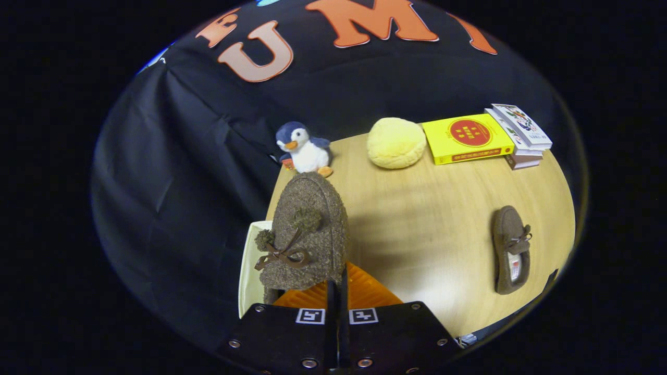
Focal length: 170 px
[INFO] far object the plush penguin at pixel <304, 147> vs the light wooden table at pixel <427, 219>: the plush penguin
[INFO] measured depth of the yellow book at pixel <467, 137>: 36.8 centimeters
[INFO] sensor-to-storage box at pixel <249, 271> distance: 27.5 centimeters
